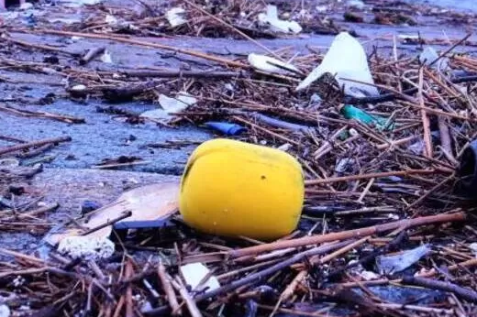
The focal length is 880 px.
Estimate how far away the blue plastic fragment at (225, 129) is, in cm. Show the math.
Edges: (204, 127), (246, 130)
True size ≈ 13.1 cm
Size in the image = √((246 - 204)² + (130 - 127)²) = 42 px
Distance from the camera = focal length × true size / size in the image = 880 × 13.1 / 42 = 274.5 cm
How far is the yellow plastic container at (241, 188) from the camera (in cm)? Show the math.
Edges: (178, 188), (305, 188)
True size ≈ 23.2 cm
Size in the image = 305 - 178 = 127 px
Distance from the camera = focal length × true size / size in the image = 880 × 23.2 / 127 = 160.8 cm
